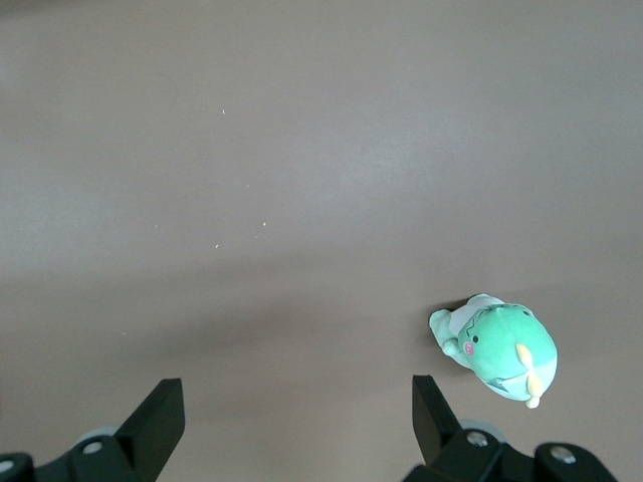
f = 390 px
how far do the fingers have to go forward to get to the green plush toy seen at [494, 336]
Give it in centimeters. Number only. 26.6
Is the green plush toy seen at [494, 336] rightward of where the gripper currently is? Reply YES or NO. YES
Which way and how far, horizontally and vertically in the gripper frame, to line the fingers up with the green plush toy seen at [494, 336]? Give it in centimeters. 20.7 right and 7.9 down
